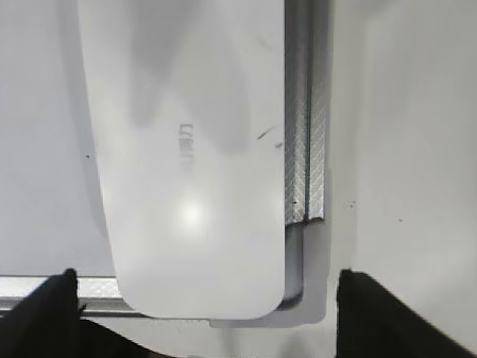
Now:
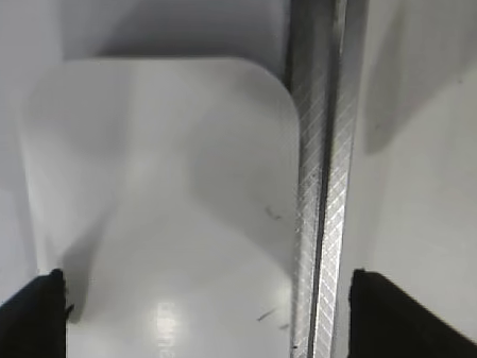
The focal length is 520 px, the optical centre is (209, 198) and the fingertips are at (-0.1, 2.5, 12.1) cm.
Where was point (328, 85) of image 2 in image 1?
out of view
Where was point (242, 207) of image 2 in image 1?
[241, 38]
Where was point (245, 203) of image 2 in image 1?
[244, 35]
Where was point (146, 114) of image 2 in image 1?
out of view
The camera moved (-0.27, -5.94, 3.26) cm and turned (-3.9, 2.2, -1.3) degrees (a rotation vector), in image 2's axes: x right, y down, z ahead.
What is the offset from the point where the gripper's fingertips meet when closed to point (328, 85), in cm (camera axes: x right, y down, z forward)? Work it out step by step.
Same point in image 1: out of view, so can't triangulate
Estimated depth ≈ 13.4 cm
Right of the camera = (x − centre x) × depth ÷ focal length = (328 − 209) × 13.4 ÷ 520 = 3.1 cm
Down from the camera = (y − centre y) × depth ÷ focal length = (85 − 198) × 13.4 ÷ 520 = -2.9 cm
Offset = (right, down, depth) − fingertips = (3.1, -2.9, 13.4) − (-0.1, 2.5, 12.1) = (3.2, -5.4, 1.3) cm
Would the fingertips close on that exact spot? no
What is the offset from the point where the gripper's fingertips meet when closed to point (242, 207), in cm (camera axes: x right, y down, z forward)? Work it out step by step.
Same point in image 1: (241, 38)
Lens distortion: small
With the camera's turn undone = (241, 38) rotated by (3.9, -2.2, 1.3) degrees = (226, -1)
Parallax in y = -1 − 207 = -208 px
Pixels from centre = -1 − 198 = -199 px
Depth = (focal length × move down − pixels from centre × move ahead) ÷ parallax = (520 × (-5.94) − (-199) × 3.26) ÷ (-208) = (-3088.8 − (-648.74)) ÷ (-208) = -2440.06 ÷ (-208) = 11.7 cm
Right of the camera = (x − centre x) × depth ÷ focal length = (242 − 209) × 11.7 ÷ 520 = 0.7 cm
Down from the camera = (y − centre y) × depth ÷ focal length = (207 − 198) × 11.7 ÷ 520 = 0.2 cm
Offset = (right, down, depth) − fingertips = (0.7, 0.2, 11.7) − (-0.1, 2.5, 12.1) = (0.8, -2.3, -0.4) cm
Would the fingertips close on that exact spot? no
